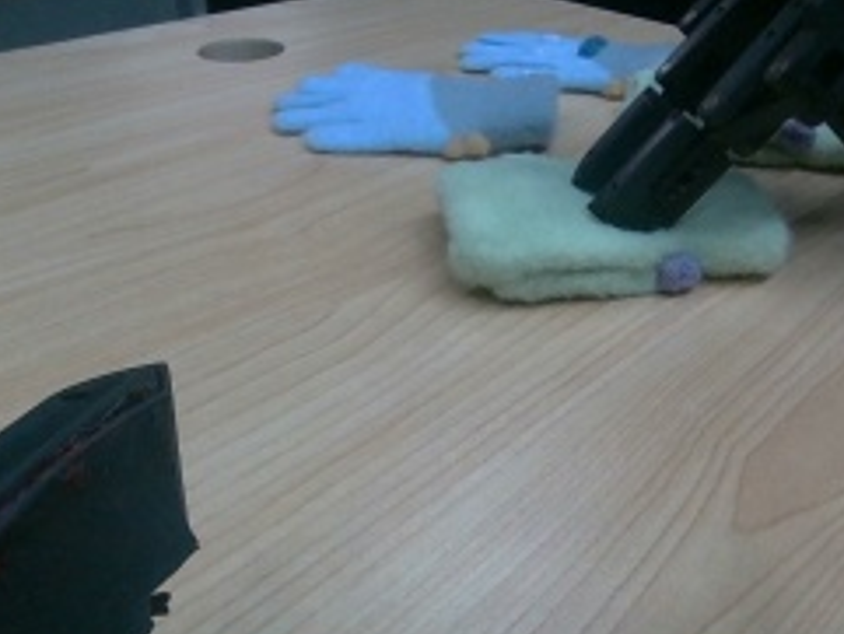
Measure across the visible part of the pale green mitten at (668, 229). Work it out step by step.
True span ~ 11.0 cm
Edge pixels: (446, 229), (789, 229)
Span in the image = 789 - 446 = 343 px
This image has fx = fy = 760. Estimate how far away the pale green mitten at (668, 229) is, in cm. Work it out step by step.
Distance from the camera = focal length * true span / span in the image = 760 * 11.0 / 343 = 24.4 cm
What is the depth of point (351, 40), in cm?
47.2
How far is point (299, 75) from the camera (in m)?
0.41
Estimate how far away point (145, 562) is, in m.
0.08
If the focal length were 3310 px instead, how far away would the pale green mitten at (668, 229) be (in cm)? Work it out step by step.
Distance from the camera = focal length * true span / span in the image = 3310 * 11.0 / 343 = 106.2 cm
